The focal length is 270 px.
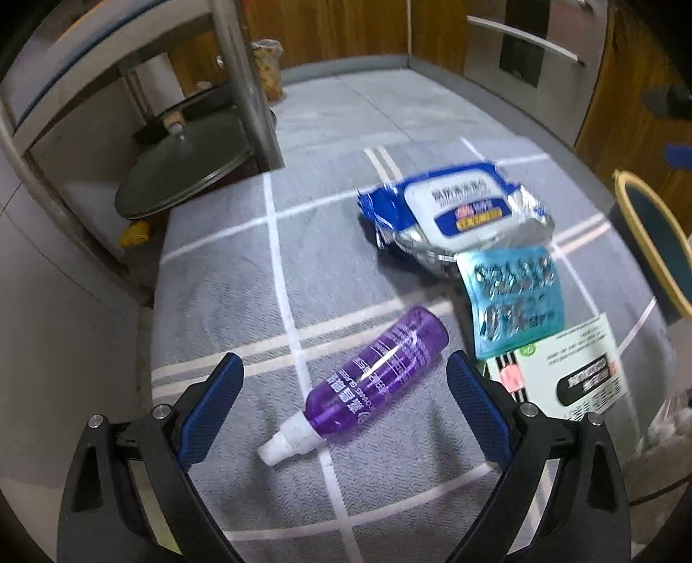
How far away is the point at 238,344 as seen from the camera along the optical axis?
6.83 inches

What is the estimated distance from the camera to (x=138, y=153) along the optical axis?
0.51 m

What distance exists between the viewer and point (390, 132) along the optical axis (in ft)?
2.32

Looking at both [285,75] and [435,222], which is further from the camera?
[285,75]

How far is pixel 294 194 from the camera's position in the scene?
0.24 meters

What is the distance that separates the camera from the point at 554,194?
22.5cm

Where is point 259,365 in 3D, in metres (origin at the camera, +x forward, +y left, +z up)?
(0.165, 0.056, -0.054)

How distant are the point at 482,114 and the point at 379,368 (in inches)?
43.50

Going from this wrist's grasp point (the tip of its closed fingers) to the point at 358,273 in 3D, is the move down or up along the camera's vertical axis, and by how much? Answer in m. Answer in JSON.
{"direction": "up", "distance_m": 0.043}

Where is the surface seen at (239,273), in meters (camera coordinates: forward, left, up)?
(0.204, 0.084, 0.009)

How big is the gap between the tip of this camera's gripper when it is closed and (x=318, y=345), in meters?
0.04

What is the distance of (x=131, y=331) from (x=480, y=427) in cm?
59.4

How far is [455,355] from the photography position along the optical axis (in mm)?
104

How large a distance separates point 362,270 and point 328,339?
58 mm

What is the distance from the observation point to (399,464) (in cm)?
12.7

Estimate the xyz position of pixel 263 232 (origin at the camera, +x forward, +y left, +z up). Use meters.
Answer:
(0.224, 0.070, 0.045)

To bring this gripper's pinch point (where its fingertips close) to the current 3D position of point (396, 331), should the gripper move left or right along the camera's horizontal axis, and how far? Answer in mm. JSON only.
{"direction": "right", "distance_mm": 30}

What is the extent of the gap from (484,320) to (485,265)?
3.6 centimetres

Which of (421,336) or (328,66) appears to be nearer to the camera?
(421,336)

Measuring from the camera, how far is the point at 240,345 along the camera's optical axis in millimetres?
173

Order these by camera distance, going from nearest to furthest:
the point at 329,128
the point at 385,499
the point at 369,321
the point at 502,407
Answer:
the point at 502,407
the point at 385,499
the point at 369,321
the point at 329,128

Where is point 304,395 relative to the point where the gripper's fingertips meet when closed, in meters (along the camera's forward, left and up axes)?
(0.023, 0.024, -0.034)

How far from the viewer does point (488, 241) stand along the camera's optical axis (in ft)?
0.58

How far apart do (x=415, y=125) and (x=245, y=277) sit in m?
0.80

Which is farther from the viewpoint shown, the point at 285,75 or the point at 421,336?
the point at 285,75

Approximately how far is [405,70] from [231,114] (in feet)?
4.08

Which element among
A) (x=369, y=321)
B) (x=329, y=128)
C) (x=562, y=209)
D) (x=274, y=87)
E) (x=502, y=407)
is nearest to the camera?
(x=502, y=407)
